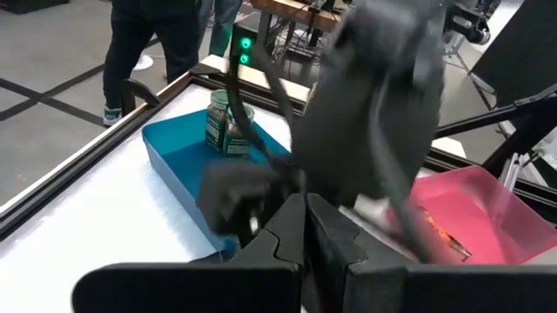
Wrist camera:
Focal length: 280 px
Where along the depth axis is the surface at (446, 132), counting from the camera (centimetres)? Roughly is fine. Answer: The surface at (446, 132) sits about 60 centimetres away.
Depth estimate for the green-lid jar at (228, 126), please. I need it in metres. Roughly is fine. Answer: Estimated at 0.47 metres.
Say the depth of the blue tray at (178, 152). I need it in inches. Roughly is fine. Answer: Roughly 20 inches from the viewpoint.
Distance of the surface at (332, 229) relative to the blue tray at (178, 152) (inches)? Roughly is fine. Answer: About 19 inches.
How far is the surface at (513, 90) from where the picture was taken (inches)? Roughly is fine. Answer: Depth: 128 inches.
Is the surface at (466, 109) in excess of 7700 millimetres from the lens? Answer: No
